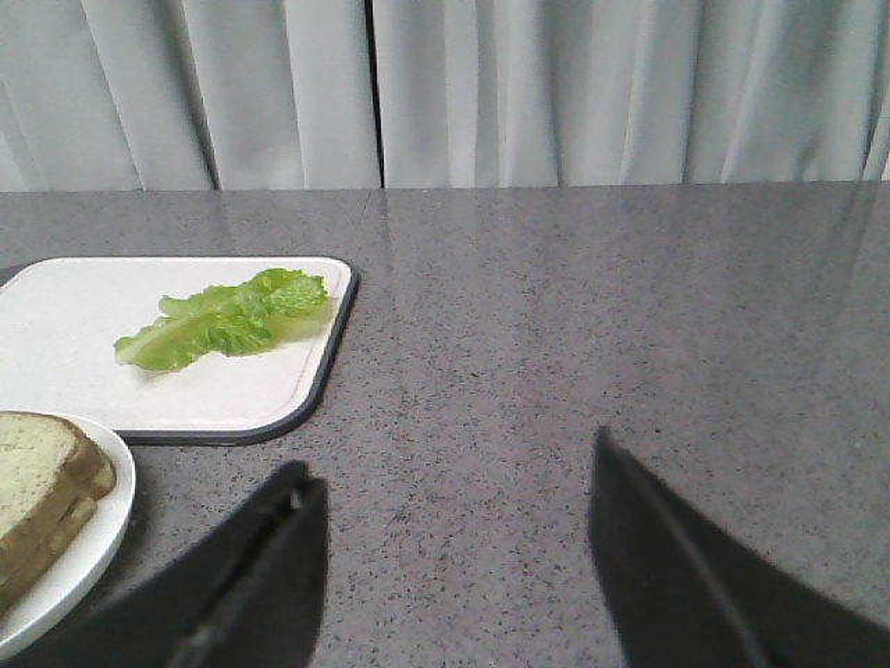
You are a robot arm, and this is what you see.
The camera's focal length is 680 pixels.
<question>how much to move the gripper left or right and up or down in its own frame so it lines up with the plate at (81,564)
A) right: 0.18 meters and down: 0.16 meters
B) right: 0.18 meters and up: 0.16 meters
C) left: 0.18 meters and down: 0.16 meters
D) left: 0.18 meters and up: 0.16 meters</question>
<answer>C)</answer>
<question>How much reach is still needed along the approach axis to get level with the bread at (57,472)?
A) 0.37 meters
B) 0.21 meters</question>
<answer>B)</answer>
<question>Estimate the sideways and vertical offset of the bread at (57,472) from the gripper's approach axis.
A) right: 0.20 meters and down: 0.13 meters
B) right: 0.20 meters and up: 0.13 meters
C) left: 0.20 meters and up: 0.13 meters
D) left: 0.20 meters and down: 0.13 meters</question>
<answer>D)</answer>
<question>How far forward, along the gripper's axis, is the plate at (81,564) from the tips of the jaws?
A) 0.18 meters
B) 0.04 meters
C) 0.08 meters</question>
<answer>A)</answer>
